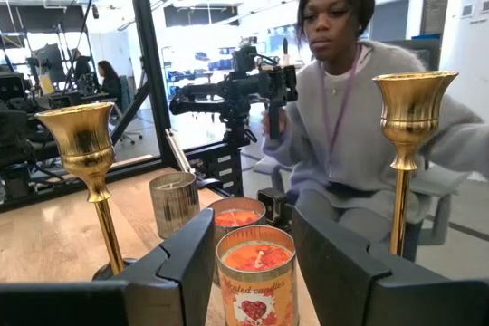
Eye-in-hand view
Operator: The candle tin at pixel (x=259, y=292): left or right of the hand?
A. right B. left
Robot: A
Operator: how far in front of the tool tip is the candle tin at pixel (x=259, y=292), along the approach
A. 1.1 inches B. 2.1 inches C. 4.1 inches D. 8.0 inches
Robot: C
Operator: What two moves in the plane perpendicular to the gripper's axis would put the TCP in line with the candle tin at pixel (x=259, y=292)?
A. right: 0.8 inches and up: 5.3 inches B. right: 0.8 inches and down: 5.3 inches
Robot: B
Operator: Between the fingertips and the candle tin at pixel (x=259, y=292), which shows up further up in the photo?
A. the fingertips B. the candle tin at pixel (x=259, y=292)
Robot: A
